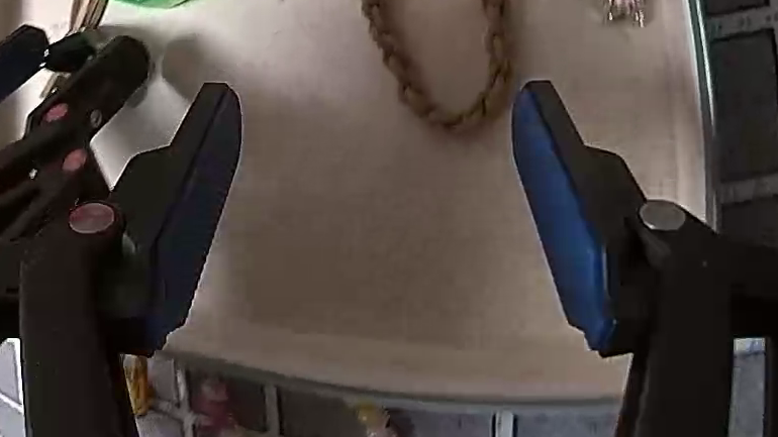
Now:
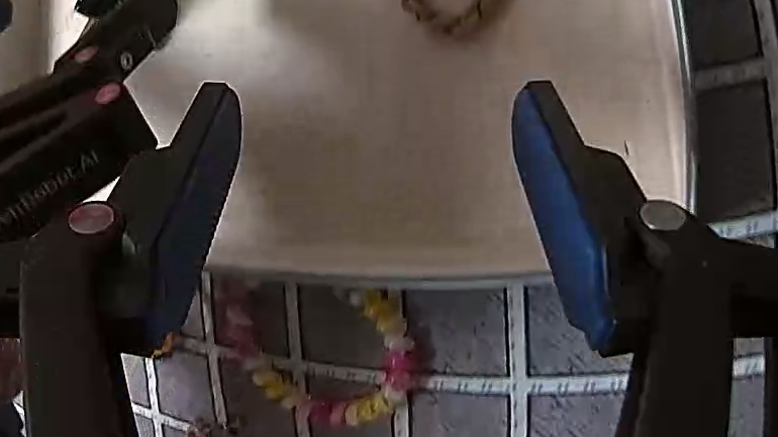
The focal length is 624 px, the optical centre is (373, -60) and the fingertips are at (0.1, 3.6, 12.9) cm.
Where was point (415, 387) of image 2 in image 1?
out of view
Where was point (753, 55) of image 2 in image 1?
[777, 168]
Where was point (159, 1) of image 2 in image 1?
[131, 59]
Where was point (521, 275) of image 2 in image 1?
[511, 402]
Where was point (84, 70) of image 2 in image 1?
[54, 134]
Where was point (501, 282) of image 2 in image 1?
[490, 407]
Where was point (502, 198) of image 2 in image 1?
[496, 306]
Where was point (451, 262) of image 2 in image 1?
[437, 373]
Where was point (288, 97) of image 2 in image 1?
[269, 178]
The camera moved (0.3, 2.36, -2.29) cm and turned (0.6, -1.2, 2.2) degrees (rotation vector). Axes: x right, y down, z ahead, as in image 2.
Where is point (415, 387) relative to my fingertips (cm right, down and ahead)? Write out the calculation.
Same point in image 1: out of view, so can't triangulate
Depth ≈ 15.9 cm
Right of the camera ≈ 1.3 cm
Down from the camera ≈ 14.1 cm
Offset = (right, down, depth) - fingertips = (1.3, 14.1, 15.9) - (0.1, 3.6, 12.9) = (1.2, 10.5, 3.0) cm
Between the fingers? no
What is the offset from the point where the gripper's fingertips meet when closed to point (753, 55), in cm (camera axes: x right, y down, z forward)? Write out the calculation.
Same point in image 1: (777, 168)
Lens distortion: too large to triangulate
Depth ≈ 14.4 cm
Right of the camera ≈ 10.3 cm
Down from the camera ≈ 3.1 cm
Offset = (right, down, depth) - fingertips = (10.3, 3.1, 14.4) - (0.1, 3.6, 12.9) = (10.2, -0.5, 1.5) cm
Between the fingers? no
